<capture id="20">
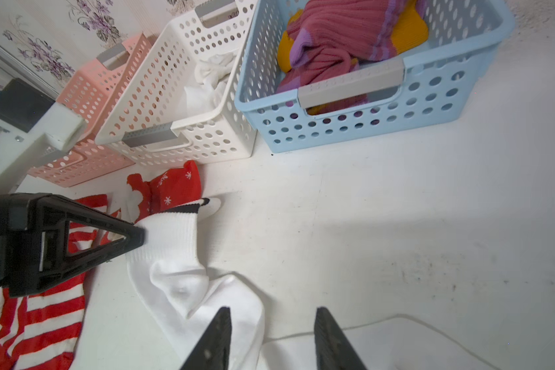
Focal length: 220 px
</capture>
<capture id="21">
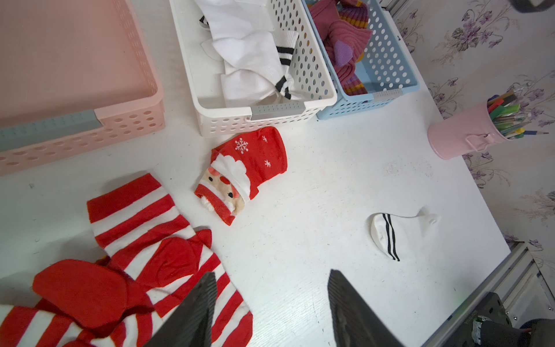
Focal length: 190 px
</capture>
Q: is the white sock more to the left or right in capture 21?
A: right
